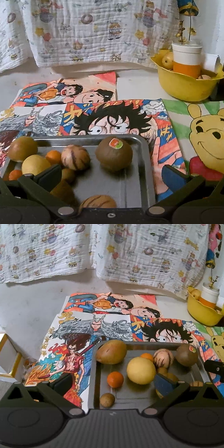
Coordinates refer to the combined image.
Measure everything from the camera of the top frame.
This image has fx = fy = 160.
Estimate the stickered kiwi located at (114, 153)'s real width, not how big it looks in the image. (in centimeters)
About 6.2 centimeters across.
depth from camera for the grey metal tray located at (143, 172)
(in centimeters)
About 25.5 centimeters from the camera.
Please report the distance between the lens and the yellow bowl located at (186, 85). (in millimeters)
That's 336 millimeters.
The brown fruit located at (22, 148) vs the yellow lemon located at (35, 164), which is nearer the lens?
The yellow lemon, I think.
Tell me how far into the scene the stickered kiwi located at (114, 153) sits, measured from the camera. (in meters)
I'd estimate 0.252 meters.
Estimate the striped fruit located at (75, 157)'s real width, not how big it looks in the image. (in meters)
0.053 meters or so.
